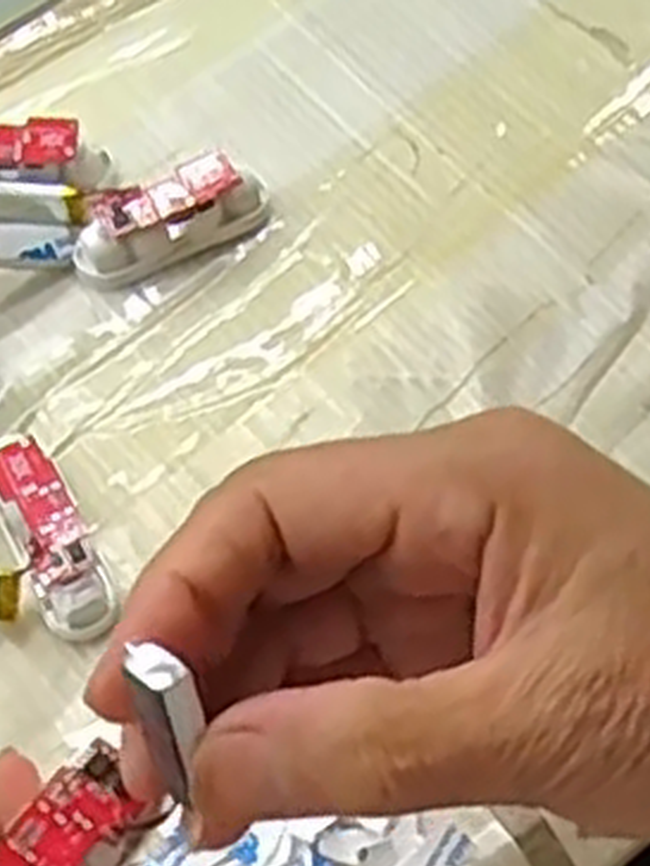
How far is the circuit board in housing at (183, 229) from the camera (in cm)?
40.4
